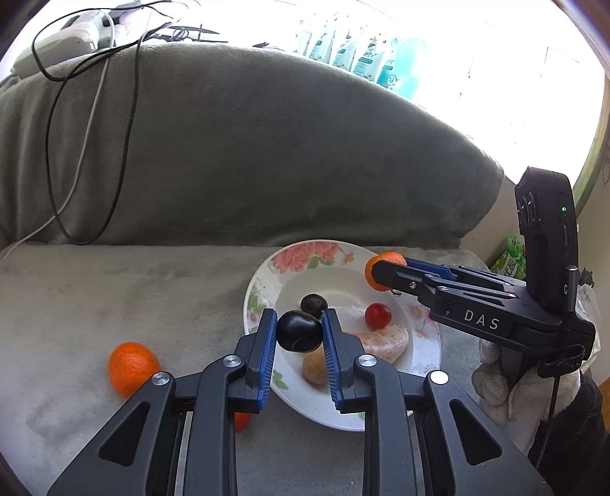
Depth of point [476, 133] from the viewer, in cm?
115.6cm
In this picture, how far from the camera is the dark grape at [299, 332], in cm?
10.9cm
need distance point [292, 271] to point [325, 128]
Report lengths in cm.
13.8cm
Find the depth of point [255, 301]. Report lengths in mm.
170mm
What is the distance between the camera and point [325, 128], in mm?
205mm
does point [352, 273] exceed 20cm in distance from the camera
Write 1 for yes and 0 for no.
1
